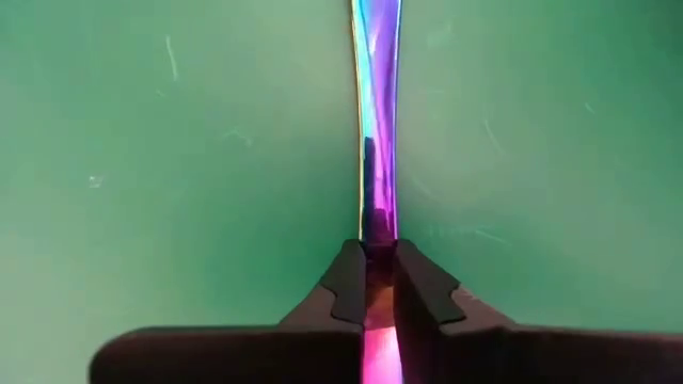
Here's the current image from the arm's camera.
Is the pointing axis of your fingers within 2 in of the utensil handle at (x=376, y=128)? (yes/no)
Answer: yes
